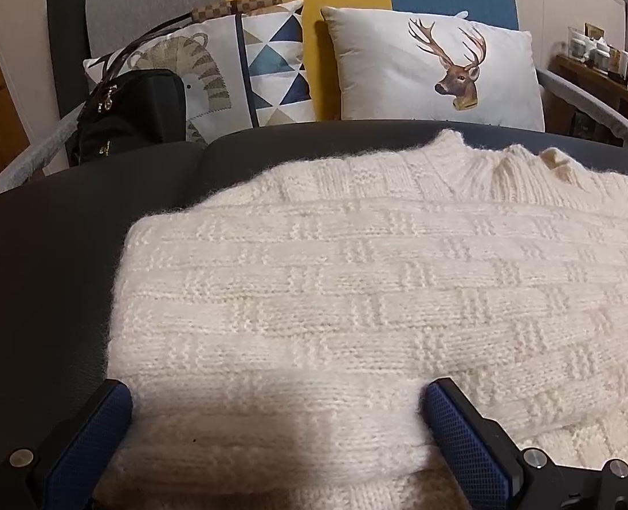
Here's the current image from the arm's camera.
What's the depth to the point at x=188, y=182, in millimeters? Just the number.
267

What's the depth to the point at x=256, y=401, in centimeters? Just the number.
9.2

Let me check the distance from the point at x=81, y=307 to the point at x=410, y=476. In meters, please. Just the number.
0.188

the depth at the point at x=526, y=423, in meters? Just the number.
0.090

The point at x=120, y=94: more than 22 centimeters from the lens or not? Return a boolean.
true

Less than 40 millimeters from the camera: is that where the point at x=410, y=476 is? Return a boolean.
false

